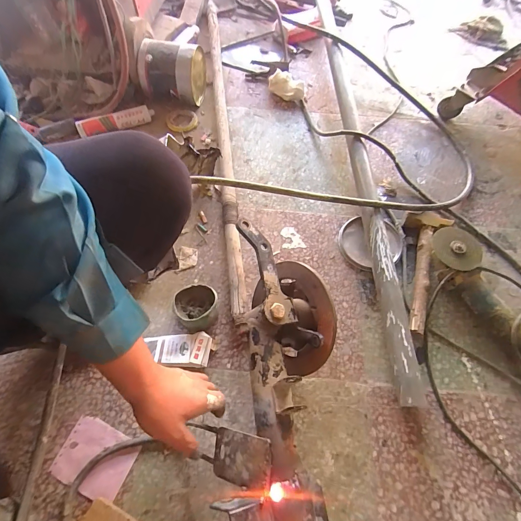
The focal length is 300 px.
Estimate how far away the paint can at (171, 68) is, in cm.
92.8
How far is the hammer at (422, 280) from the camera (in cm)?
69.3
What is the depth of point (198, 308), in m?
0.597
